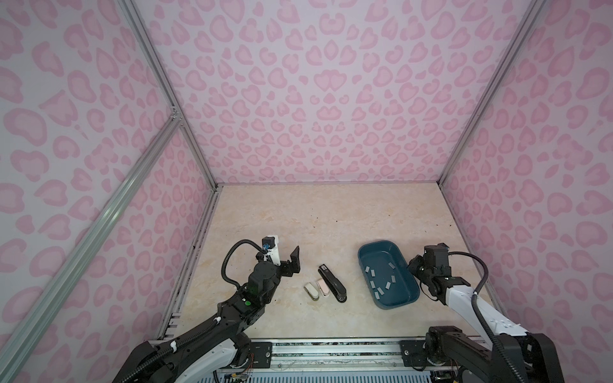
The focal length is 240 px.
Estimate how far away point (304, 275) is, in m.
0.921
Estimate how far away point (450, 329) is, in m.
0.663
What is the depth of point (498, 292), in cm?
90.7
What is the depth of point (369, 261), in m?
0.950
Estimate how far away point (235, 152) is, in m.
1.123
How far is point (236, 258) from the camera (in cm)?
97.2
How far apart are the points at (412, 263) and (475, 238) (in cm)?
41.6
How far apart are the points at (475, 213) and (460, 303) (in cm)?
61.7
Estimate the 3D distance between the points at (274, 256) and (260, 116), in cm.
59.9
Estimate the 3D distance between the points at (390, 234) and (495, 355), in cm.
62.7
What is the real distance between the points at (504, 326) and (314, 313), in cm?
54.6
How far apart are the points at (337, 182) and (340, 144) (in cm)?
22.9
